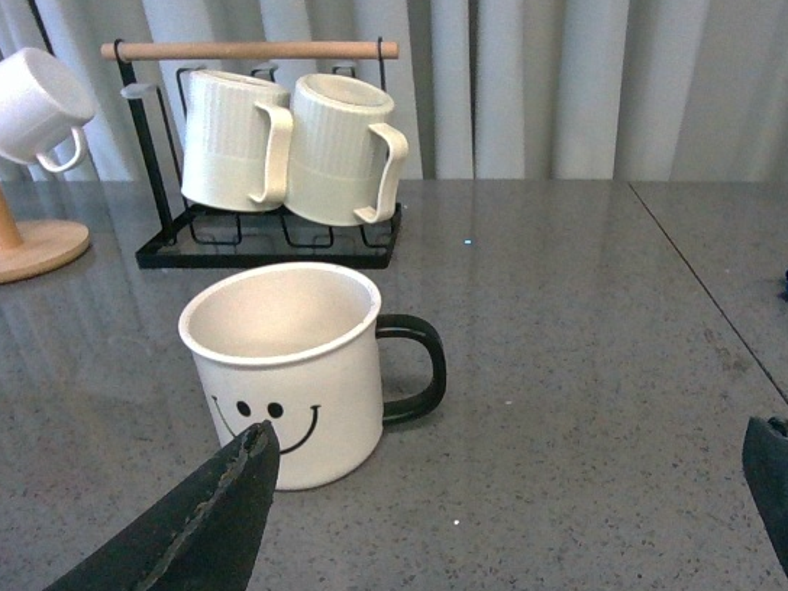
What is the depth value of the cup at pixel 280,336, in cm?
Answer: I'd say 32.2 cm.
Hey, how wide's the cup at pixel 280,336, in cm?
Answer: Something like 11.2 cm.
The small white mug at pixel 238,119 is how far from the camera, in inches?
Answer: Depth: 17.1 in.
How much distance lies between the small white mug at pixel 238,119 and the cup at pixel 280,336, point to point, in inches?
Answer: Estimated: 8.1 in.
